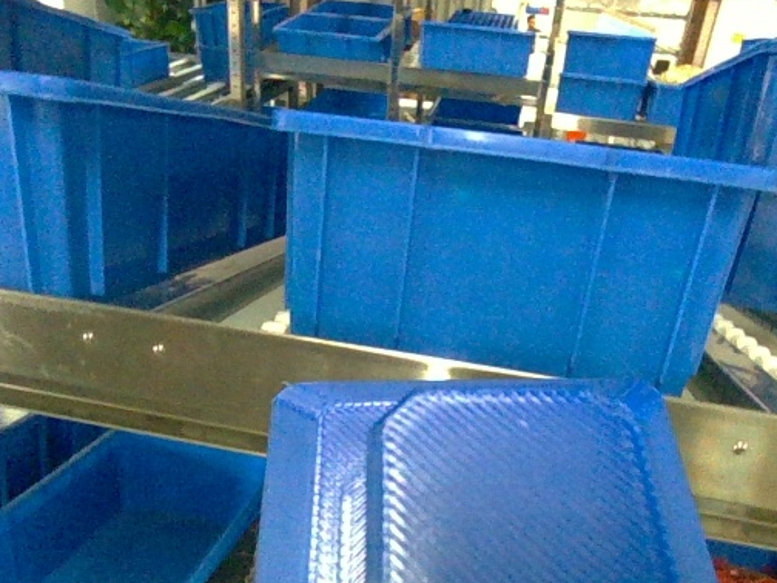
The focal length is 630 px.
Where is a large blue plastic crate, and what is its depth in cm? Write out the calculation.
Location: (503, 532)
Edge pixels: (258, 555), (706, 555)
Size in the image = 706 - 258 = 448 px
True size: about 4.7 cm
Distance from the camera = focal length * true size / size in the image = 630 * 4.7 / 448 = 6.6 cm
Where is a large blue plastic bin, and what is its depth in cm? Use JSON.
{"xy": [51, 185], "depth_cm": 44.2}
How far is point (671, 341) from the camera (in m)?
0.453
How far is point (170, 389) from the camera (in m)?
0.468
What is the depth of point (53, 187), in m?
0.442
